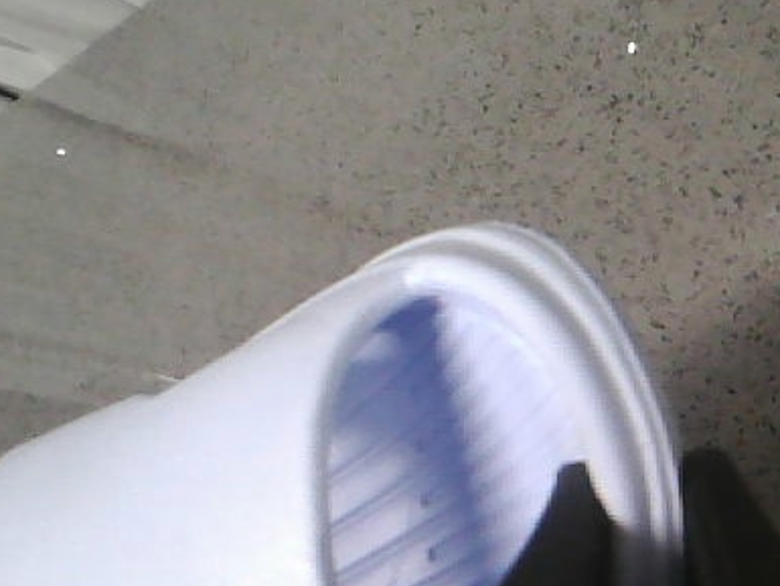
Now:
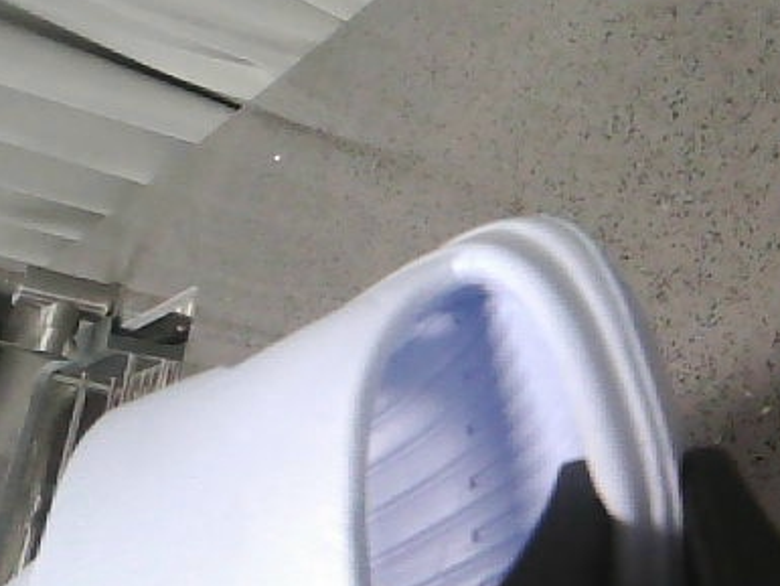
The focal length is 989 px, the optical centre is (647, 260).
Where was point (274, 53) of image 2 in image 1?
[57, 39]
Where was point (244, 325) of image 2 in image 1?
[21, 331]
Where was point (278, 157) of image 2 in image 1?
[62, 151]
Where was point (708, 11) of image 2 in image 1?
[517, 7]
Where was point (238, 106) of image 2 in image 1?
[16, 96]
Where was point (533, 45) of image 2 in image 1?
[342, 37]
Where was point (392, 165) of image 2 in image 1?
[189, 158]
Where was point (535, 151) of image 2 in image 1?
[343, 144]
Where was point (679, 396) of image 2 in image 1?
hidden
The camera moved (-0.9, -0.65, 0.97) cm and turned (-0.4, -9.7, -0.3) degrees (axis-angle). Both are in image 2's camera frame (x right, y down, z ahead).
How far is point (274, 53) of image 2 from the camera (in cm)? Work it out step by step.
In image 1: (57, 39)
Lens distortion: small
Corrected for the turn = (57, 39) rotated by (0.4, 9.7, 0.3) degrees = (265, 47)
Disparity in x = 265 - 274 = -9 px, too small to triangulate
Depth by eye ≈ 85.1 cm
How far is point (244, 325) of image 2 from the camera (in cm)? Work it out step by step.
In image 1: (21, 331)
Lens distortion: small
Corrected for the turn = (21, 331) rotated by (0.4, 9.7, 0.3) degrees = (235, 316)
Disparity in x = 235 - 244 = -9 px, too small to triangulate
Depth by eye ≈ 79.1 cm
